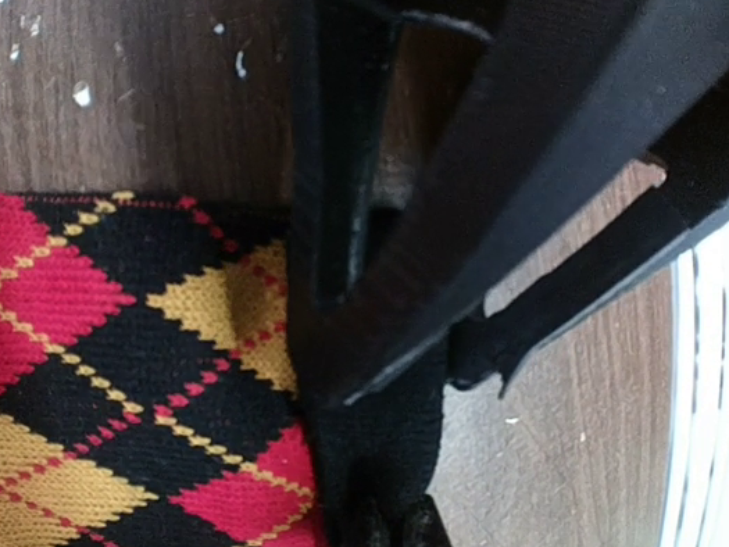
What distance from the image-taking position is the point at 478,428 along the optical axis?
0.11 meters

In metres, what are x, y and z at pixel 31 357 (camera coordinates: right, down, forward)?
(-0.056, 0.014, 0.065)

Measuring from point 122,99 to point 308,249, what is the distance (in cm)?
4.6

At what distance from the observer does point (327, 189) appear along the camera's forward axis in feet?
0.21

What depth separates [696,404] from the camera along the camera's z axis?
0.524ft

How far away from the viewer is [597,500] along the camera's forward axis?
136mm

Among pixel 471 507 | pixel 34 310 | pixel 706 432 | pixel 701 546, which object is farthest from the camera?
pixel 701 546

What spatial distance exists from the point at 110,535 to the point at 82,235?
5.5cm

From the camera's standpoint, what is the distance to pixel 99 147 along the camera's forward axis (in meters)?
0.07

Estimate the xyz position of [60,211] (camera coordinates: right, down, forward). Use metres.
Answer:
(-0.050, -0.010, 0.066)

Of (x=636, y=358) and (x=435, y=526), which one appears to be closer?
(x=435, y=526)

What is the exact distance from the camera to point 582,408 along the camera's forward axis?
126mm

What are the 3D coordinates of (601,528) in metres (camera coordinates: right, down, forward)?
(0.086, 0.094, 0.139)

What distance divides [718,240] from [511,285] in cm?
12.3

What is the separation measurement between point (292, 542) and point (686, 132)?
107 millimetres

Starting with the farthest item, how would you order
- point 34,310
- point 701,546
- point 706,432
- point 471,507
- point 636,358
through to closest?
point 701,546 → point 706,432 → point 636,358 → point 471,507 → point 34,310

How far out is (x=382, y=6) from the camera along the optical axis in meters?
0.06

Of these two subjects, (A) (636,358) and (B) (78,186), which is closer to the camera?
(B) (78,186)

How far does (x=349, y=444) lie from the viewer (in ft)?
0.28

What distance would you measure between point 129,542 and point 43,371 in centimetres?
3.6

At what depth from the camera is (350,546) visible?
0.07 metres

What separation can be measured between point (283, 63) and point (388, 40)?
0.097 feet

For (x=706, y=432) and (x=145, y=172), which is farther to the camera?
(x=706, y=432)
